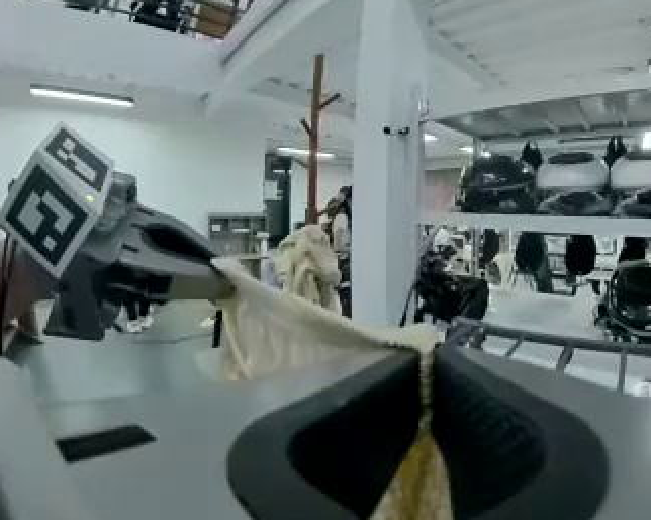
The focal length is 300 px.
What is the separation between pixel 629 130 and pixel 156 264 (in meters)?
1.62

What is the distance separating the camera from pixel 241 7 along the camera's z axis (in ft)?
9.77

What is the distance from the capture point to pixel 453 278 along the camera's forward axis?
1.04 metres

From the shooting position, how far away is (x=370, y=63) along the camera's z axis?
117.1 centimetres

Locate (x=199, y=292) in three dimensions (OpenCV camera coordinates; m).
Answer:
(-0.105, 0.028, 0.267)

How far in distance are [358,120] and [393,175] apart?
1.041ft

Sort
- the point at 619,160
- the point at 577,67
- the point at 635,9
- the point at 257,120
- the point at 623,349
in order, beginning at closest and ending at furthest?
1. the point at 623,349
2. the point at 619,160
3. the point at 635,9
4. the point at 577,67
5. the point at 257,120

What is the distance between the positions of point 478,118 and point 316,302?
3.172ft

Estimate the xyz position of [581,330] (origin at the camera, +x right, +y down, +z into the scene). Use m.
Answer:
(0.884, 0.307, 0.852)

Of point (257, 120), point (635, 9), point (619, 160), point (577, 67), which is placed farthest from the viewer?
point (257, 120)

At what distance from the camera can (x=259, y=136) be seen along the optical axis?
180.63 inches

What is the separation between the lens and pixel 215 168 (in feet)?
14.14

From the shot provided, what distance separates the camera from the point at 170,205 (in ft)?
13.30

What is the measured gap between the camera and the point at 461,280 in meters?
1.04

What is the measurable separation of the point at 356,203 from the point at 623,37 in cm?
253.2

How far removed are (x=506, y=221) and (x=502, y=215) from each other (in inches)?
1.01

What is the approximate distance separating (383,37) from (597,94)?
3.047 feet

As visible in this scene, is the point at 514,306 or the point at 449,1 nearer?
the point at 514,306

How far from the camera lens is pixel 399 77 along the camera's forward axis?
1111 mm

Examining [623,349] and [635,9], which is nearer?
[623,349]

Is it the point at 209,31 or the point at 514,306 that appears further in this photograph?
the point at 209,31

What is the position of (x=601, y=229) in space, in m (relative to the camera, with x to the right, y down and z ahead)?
(0.759, -0.054, 0.622)

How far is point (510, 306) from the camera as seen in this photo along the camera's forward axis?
120.9cm
